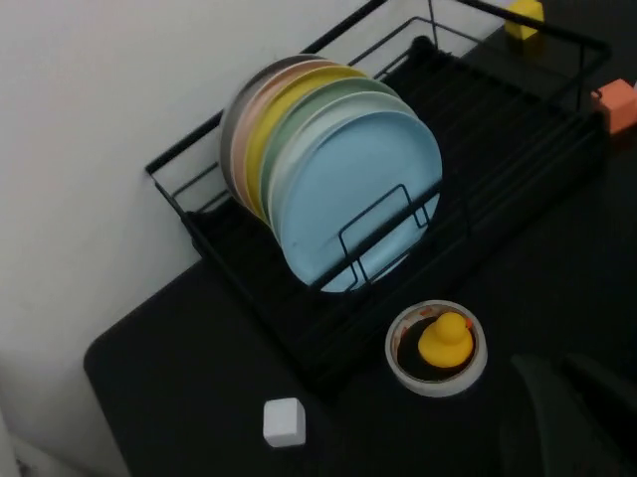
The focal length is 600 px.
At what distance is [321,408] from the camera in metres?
0.612

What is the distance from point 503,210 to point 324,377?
26.9 cm

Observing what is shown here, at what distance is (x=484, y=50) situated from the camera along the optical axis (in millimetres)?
873

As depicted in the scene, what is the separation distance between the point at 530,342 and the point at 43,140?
54.1 cm

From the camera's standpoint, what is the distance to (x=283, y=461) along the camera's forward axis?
0.592m

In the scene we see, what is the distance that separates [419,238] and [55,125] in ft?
1.353

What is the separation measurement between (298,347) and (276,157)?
207 mm

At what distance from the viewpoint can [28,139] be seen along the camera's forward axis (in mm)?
636

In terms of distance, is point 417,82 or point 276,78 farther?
point 417,82

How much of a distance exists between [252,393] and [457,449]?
8.92 inches

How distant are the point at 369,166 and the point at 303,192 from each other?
0.265ft

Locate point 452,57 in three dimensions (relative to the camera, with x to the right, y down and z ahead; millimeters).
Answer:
(191, -266, 846)

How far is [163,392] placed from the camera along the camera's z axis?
27.41 inches

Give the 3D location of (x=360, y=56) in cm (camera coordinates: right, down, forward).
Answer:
(6.1, -25.8, 81.6)

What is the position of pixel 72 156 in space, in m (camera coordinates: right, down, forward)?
(-0.270, -0.100, 0.673)

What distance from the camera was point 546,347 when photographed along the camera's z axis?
569mm

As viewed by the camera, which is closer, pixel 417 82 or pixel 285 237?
pixel 285 237

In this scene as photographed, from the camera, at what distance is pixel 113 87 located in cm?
65.8

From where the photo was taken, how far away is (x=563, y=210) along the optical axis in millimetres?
658

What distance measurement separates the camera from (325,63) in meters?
0.639
